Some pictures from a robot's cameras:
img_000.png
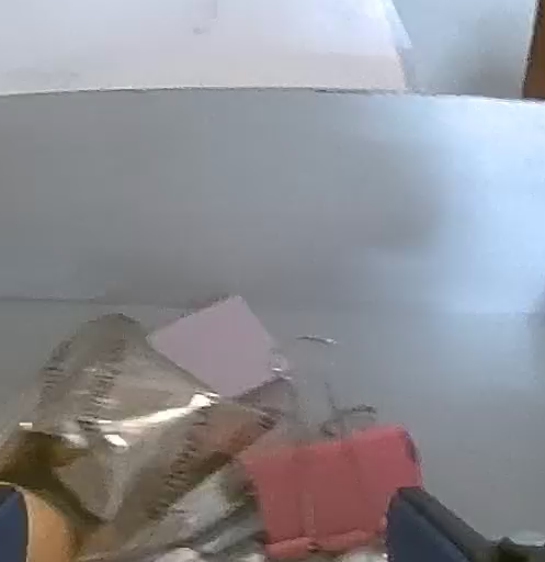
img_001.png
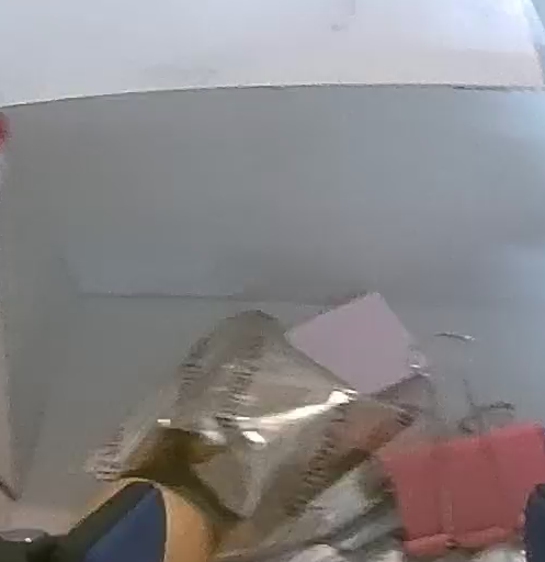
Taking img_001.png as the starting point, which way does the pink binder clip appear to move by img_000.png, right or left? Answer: left
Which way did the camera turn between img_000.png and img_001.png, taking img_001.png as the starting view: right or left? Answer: right
